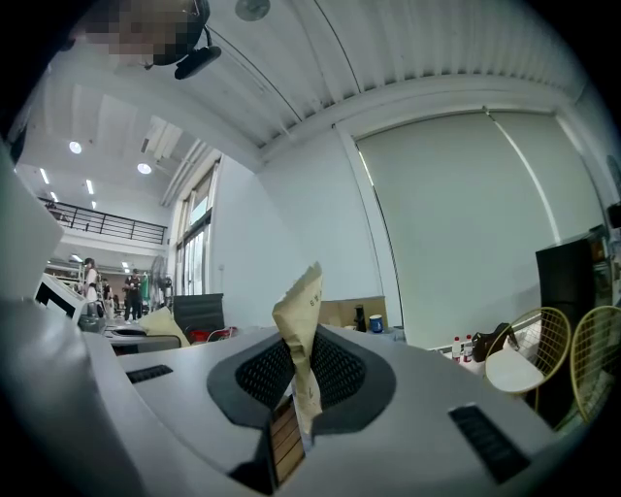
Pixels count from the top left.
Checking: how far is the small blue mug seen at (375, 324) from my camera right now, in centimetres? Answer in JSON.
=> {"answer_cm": 74.7}
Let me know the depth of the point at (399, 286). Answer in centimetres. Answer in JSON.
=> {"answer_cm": 100.4}
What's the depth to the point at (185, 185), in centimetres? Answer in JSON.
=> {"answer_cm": 409.5}
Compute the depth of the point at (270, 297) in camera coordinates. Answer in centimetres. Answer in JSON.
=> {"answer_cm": 135.4}
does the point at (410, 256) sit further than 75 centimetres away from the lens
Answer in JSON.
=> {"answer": true}
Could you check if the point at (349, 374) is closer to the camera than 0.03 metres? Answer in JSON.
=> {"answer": false}
